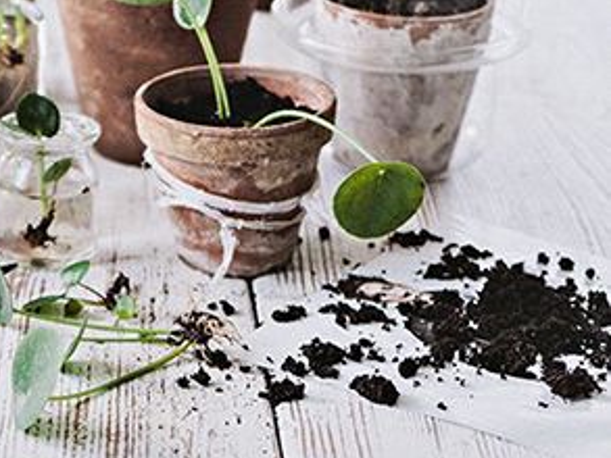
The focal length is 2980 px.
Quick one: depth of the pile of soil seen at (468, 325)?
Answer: about 1.40 m
